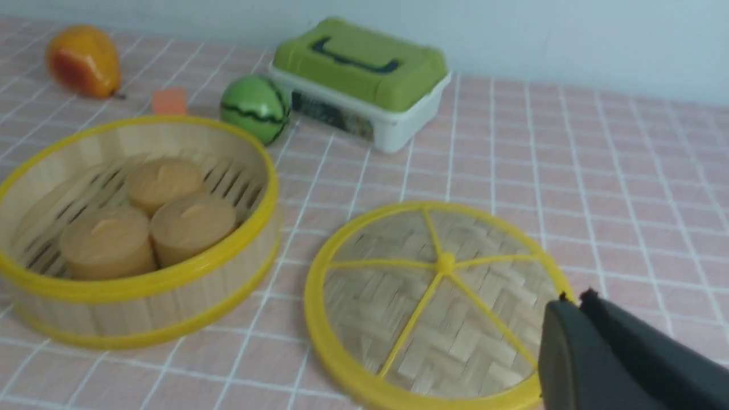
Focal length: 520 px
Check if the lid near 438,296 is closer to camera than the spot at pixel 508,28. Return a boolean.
true
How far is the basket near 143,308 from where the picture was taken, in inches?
About 14.5 inches from the camera.
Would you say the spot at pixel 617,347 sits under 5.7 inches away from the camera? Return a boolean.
true
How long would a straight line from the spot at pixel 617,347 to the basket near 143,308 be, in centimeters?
They're about 34.9 centimeters apart.
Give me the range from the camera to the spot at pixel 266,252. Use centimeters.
Close to 44.1 centimeters.
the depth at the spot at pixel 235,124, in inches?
Its depth is about 22.1 inches.
